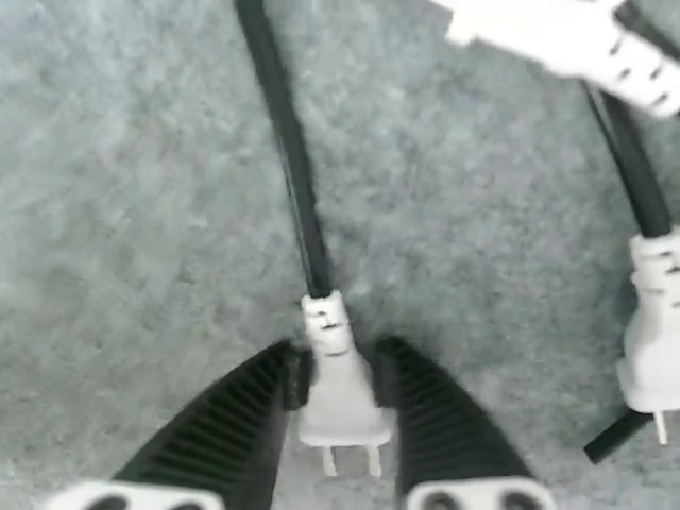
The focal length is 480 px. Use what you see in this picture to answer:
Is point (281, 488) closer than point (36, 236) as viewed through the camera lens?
No

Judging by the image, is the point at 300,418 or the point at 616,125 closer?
the point at 616,125

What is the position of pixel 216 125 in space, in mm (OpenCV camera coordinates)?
(-29, -29, 106)

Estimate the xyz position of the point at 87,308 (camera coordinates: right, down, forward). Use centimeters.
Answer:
(-7.2, 1.5, 13.2)

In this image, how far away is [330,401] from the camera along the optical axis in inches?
5.09

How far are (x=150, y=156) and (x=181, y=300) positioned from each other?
38 mm

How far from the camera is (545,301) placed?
4.47 inches

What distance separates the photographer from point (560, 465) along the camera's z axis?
0.133 m

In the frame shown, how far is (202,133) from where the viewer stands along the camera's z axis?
10.7 centimetres

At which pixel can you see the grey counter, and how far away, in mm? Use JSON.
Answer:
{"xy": [129, 159], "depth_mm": 112}

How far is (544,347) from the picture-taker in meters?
0.119

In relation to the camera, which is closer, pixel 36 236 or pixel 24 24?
pixel 24 24

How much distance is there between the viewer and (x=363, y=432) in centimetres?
13.1

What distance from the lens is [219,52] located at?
0.326 ft

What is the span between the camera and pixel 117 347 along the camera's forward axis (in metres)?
0.137

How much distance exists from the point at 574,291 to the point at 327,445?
0.255 ft

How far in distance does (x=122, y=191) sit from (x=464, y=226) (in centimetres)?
8.2

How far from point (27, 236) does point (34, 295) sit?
0.73 inches

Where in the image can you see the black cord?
(287, 159)
